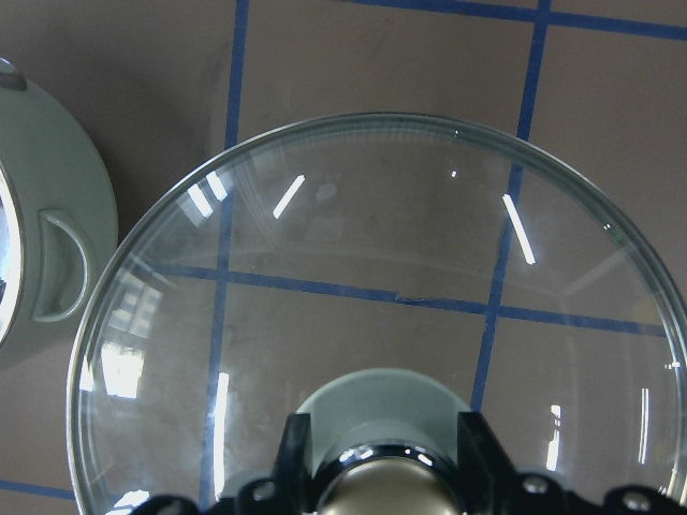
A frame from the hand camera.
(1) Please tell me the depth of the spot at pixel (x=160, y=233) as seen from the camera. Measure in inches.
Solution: Maybe 8 inches.
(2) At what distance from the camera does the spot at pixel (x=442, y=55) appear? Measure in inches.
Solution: That's 15 inches.
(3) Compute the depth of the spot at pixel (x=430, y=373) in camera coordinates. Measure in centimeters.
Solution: Its depth is about 44 centimeters.
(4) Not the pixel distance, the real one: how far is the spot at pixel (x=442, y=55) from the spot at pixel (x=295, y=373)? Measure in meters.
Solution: Best guess: 0.28 meters.
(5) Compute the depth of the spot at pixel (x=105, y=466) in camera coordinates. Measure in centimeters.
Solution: Its depth is about 20 centimeters.
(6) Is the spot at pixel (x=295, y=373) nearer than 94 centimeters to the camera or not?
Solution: Yep.
